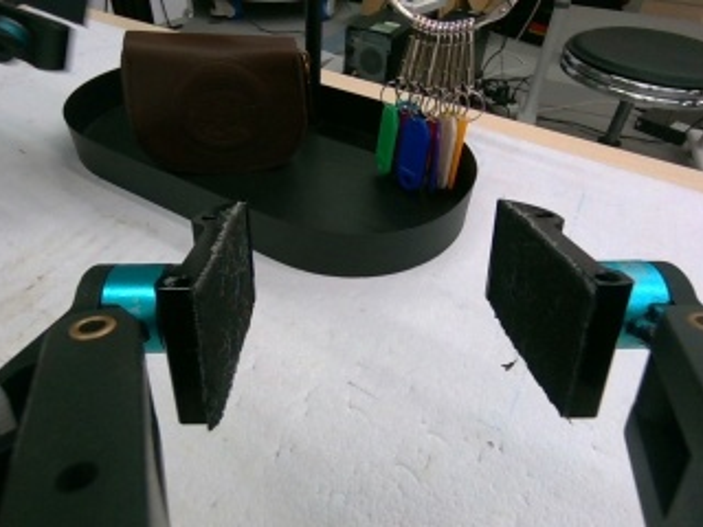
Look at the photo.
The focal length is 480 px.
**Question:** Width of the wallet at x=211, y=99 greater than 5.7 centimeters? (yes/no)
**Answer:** Yes.

